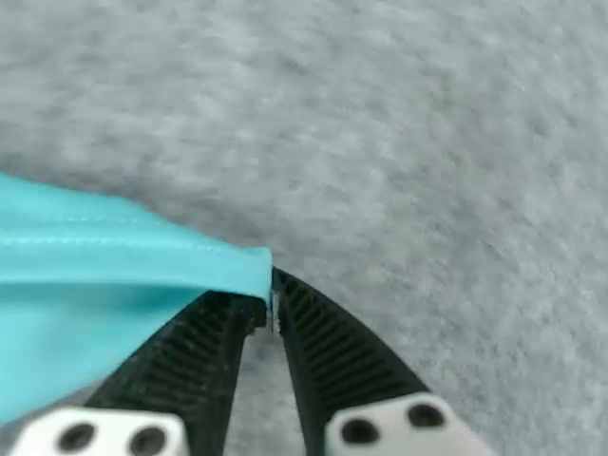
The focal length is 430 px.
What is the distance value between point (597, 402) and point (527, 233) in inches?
3.40

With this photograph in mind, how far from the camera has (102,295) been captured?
0.398 ft

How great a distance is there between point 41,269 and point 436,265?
130mm

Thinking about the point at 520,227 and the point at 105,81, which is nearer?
the point at 105,81

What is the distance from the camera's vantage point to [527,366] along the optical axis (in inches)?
7.05

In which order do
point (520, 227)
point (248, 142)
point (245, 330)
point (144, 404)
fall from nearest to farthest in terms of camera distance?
point (144, 404)
point (245, 330)
point (248, 142)
point (520, 227)

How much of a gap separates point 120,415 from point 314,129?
0.341 feet

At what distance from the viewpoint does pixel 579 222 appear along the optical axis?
0.607ft

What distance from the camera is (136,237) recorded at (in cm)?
11.5

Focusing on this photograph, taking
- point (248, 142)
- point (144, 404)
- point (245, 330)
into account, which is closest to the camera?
point (144, 404)

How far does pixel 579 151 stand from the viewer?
0.183 m

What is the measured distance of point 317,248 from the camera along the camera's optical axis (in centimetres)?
15.0

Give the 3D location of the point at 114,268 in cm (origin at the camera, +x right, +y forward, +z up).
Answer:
(-4.8, 11.3, -1.2)

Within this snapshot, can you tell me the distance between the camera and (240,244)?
0.141 m

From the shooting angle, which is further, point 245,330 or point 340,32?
point 340,32

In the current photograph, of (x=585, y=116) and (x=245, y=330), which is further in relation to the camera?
(x=585, y=116)

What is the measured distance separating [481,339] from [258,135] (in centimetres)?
11.7

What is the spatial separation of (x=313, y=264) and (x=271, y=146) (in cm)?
4.3

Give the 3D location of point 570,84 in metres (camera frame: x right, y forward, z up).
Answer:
(0.113, 0.180, 0.057)

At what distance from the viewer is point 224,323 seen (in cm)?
10.6

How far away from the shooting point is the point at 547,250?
0.181 m

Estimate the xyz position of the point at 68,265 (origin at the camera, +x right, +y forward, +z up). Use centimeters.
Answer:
(-5.8, 11.0, -1.1)

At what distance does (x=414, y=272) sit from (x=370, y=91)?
0.068 metres
